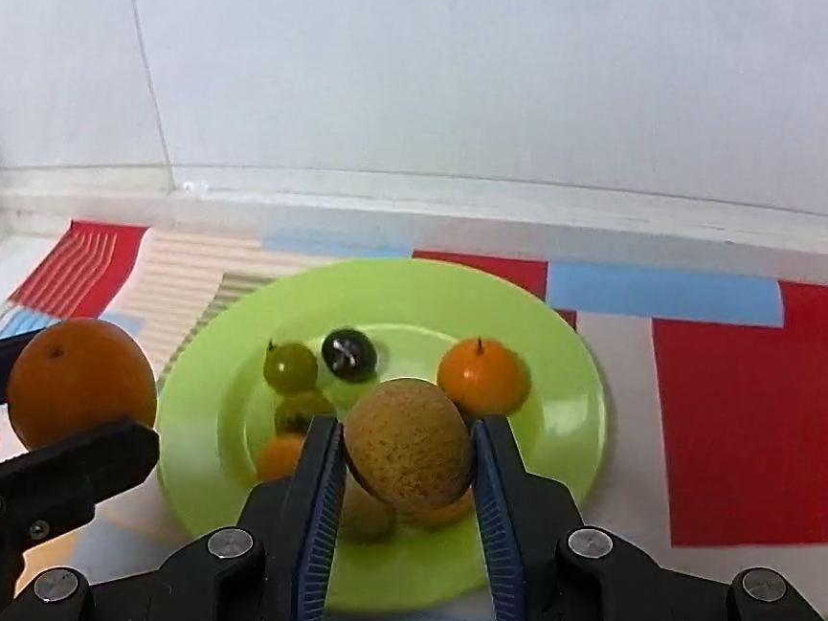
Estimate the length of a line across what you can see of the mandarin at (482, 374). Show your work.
Actual size ≈ 4.3 cm
Edges: (453, 345), (517, 410)
Size in the image = √((517 − 453)² + (410 − 345)²) = 91 px
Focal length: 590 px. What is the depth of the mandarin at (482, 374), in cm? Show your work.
Distance = focal length × actual size ÷ size in the image = 590 × 4.3 ÷ 91 = 27.9 cm
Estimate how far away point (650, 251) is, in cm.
34.7
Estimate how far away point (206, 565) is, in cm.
7.1
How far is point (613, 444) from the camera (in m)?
0.268
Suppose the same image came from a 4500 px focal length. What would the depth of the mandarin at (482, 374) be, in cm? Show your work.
Distance = focal length × actual size ÷ size in the image = 4500 × 4.3 ÷ 91 = 212.6 cm
